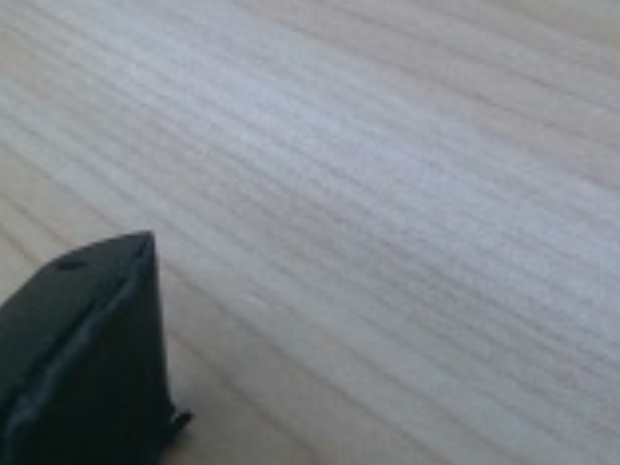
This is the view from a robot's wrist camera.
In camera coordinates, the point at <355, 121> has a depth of 12.4 cm.
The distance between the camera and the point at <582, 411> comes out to 10.1 cm.
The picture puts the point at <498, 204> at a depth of 11.5 cm.
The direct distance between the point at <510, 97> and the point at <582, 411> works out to 4.7 cm.
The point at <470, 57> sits 12.8 cm from the camera.
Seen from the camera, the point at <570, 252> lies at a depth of 11.1 cm.
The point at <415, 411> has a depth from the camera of 10.3 cm.
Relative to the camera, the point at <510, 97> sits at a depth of 12.4 cm.
